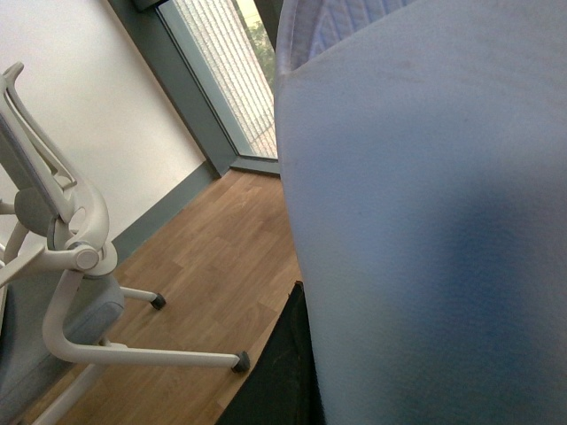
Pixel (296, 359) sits 7 centimeters from the camera.
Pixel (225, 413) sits 6 centimeters from the camera.
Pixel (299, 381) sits 6 centimeters from the camera.
